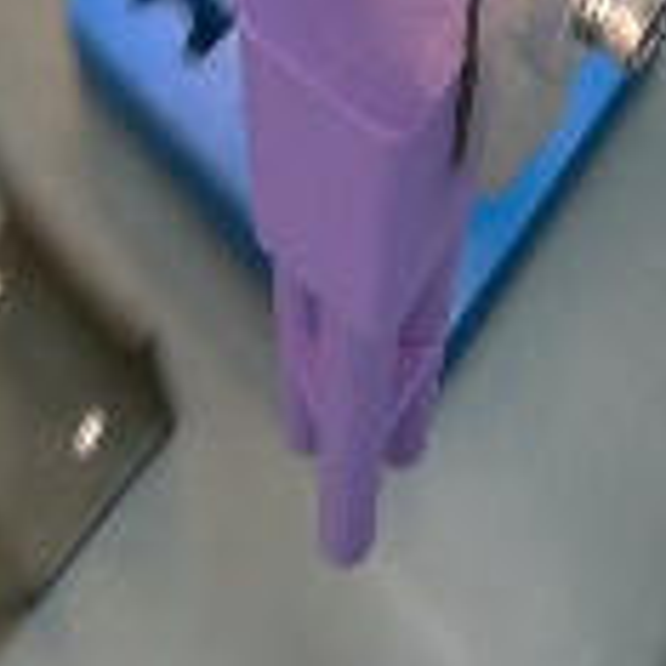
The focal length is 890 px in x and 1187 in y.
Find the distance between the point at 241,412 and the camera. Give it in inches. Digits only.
16.4
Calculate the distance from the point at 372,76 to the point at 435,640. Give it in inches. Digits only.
11.9
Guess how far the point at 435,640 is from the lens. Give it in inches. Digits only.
15.2
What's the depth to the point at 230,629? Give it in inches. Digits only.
15.2
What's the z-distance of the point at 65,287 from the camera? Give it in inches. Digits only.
16.0
